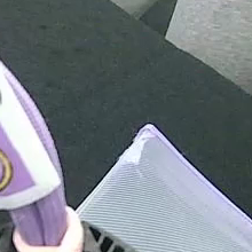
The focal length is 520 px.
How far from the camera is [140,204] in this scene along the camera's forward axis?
0.33 metres

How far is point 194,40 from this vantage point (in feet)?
2.16

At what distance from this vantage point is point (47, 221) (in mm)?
110

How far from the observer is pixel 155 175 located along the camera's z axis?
354mm

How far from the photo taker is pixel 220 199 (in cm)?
34.8

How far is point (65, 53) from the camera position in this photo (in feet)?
1.38

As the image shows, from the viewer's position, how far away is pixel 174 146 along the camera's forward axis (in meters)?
0.38

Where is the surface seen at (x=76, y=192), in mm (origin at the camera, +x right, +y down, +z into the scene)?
(-32, 43, 331)

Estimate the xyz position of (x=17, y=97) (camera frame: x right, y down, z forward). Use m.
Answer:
(-0.021, -0.005, 0.100)

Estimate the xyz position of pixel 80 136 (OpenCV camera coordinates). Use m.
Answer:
(-0.032, 0.008, 0.366)

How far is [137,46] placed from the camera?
44.2 centimetres

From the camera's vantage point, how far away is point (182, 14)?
65.3 cm
